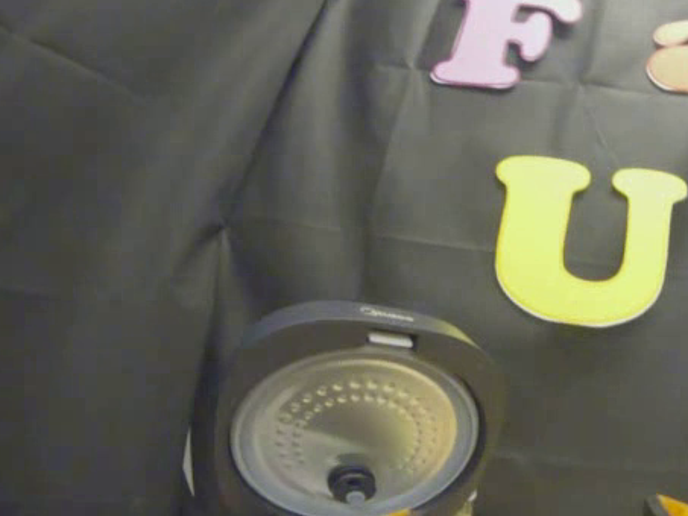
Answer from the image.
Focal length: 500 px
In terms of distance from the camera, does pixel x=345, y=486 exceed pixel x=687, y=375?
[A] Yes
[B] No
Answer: [B] No
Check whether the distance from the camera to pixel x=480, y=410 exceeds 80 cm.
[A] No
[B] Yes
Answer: [A] No
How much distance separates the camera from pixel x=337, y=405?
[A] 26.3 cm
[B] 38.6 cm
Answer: [B] 38.6 cm
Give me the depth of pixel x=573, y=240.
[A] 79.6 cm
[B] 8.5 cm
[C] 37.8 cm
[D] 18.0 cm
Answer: [A] 79.6 cm
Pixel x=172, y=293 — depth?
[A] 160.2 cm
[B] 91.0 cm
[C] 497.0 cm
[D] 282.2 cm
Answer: [B] 91.0 cm
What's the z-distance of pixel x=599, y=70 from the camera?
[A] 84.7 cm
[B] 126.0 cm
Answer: [A] 84.7 cm
